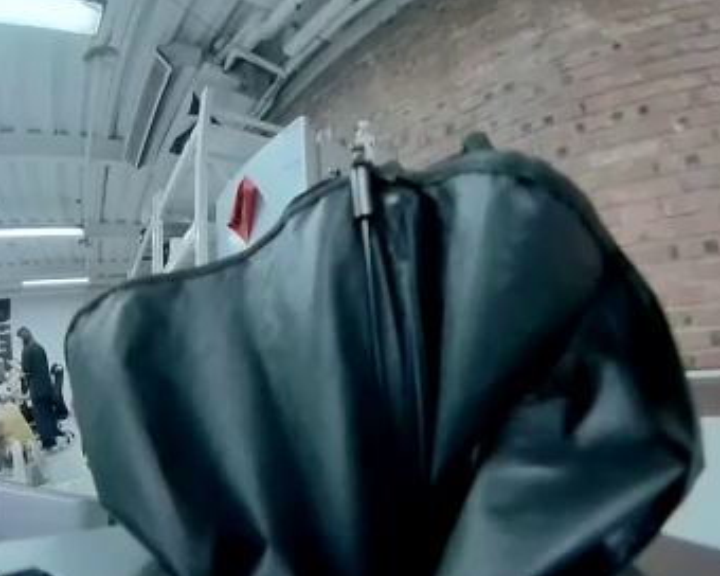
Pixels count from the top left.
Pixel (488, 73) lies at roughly 1027 millimeters from the camera.
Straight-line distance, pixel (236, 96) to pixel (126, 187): 2063 millimeters.
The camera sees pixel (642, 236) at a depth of 674 millimeters.
